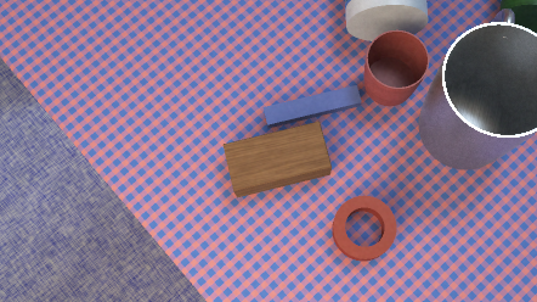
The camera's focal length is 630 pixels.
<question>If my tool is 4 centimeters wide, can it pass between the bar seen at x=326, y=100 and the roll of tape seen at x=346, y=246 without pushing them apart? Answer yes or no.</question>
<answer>Yes.</answer>
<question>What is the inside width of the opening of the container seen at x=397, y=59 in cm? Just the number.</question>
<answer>5</answer>
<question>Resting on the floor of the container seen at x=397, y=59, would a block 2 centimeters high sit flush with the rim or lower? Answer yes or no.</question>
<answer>Yes.</answer>
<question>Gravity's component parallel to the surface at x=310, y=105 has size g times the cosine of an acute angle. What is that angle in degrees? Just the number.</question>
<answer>90</answer>
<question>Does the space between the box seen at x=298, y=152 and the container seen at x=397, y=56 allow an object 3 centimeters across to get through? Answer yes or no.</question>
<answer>Yes.</answer>
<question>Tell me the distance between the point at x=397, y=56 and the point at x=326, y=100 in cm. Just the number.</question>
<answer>8</answer>
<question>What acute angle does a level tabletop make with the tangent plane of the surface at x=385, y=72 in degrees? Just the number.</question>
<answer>0</answer>
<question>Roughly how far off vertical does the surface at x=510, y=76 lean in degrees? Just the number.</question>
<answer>2</answer>
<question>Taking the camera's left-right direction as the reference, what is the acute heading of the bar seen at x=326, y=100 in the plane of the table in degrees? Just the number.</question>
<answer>13</answer>
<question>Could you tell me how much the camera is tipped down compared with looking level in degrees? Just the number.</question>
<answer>75</answer>
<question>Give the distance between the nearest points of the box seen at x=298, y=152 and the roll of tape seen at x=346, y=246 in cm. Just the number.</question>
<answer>3</answer>
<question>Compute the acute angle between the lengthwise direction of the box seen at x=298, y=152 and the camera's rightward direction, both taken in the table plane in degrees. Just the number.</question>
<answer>13</answer>
